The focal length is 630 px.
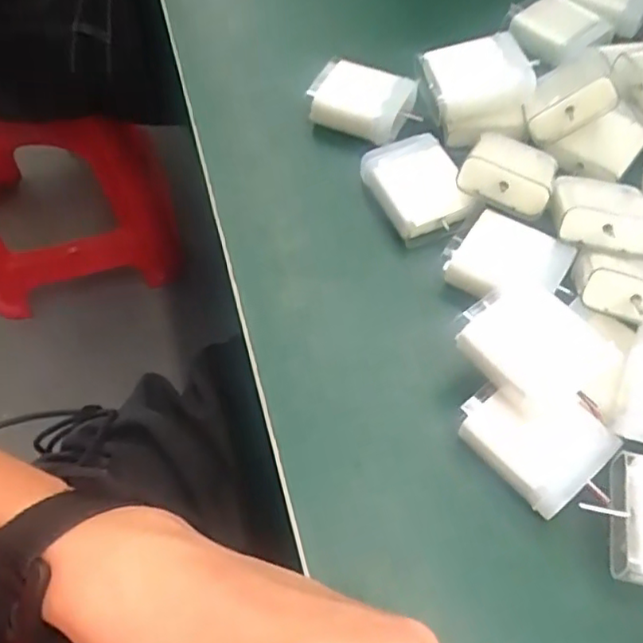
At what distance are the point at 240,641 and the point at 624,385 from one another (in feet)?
0.540

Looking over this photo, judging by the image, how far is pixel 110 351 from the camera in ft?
4.034

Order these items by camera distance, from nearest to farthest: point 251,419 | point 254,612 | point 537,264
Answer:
point 254,612 → point 537,264 → point 251,419

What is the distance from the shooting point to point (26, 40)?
0.617 meters

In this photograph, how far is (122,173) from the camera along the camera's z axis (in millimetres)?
1017

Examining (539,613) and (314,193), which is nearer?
(539,613)

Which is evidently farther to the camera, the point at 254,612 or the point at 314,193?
the point at 314,193

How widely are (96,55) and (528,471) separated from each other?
22.74 inches

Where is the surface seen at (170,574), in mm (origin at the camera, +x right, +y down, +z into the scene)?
(-48, 80, 200)

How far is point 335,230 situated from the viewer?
317 mm

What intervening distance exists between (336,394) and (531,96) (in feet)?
0.622

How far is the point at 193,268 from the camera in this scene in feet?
3.846

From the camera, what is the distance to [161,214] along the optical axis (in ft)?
3.562

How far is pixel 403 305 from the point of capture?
29.5 centimetres

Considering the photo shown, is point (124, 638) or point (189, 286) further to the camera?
point (189, 286)

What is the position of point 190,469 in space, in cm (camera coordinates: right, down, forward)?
(-8.8, 9.9, 42.7)

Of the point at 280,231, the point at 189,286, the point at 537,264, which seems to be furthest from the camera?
the point at 189,286

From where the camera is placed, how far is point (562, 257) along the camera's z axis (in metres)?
0.284

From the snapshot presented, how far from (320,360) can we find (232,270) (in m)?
0.065

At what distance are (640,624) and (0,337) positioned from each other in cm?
121.9

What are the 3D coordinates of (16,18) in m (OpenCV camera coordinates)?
(-0.272, -0.270, 0.564)

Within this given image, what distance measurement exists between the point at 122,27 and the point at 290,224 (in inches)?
12.52

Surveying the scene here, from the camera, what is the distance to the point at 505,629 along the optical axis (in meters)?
0.240
